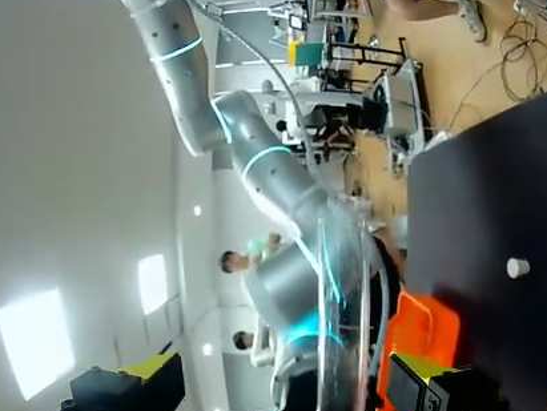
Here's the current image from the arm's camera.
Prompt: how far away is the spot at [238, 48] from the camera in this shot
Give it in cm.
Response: 562.5 centimetres

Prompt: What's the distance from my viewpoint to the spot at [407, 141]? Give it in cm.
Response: 205.0 centimetres

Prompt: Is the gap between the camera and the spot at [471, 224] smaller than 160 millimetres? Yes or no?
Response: no

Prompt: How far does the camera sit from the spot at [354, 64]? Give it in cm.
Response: 388.0 centimetres

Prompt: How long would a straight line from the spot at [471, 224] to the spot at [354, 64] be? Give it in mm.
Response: 4273 millimetres

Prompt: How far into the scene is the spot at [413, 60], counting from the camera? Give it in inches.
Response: 72.4 inches

